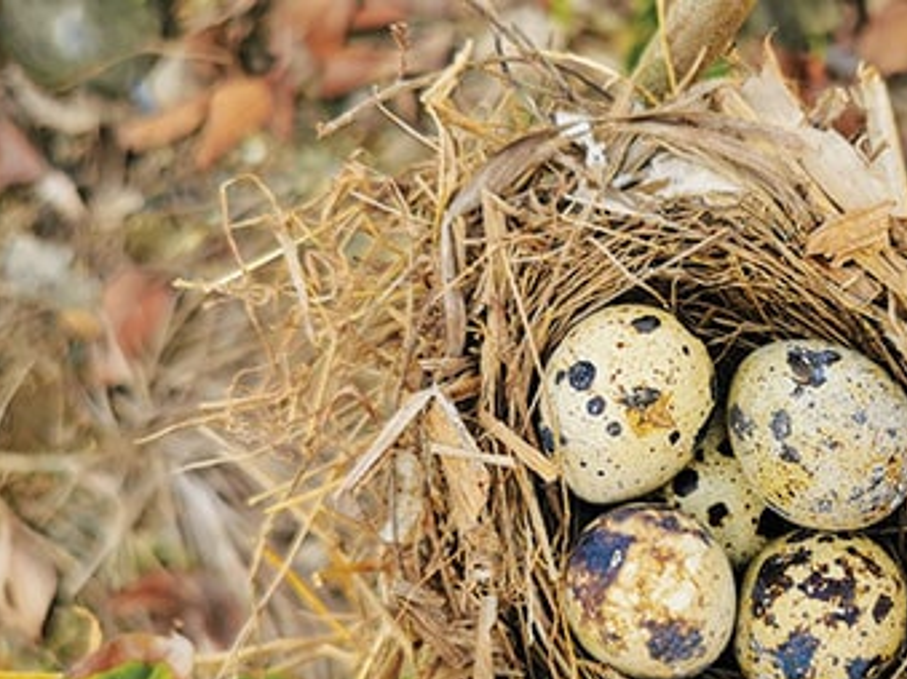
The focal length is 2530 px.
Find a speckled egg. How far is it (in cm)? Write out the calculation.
Pixel: (822, 434)
Endpoints: (742, 359), (900, 503)
Apparent size = √((900 − 742)² + (503 − 359)²) = 214 px
Physical size ≈ 3.4 cm
Depth = focal length × physical size / apparent size = 2530 × 3.4 / 214 = 40.2 cm
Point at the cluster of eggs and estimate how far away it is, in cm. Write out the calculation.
Pixel: (729, 503)
Endpoints: (573, 327), (878, 669)
Apparent size = √((878 − 573)² + (669 − 327)²) = 458 px
Physical size ≈ 7.2 cm
Depth = focal length × physical size / apparent size = 2530 × 7.2 / 458 = 39.8 cm
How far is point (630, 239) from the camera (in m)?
0.394
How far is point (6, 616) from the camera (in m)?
0.525
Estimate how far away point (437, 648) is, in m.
0.382
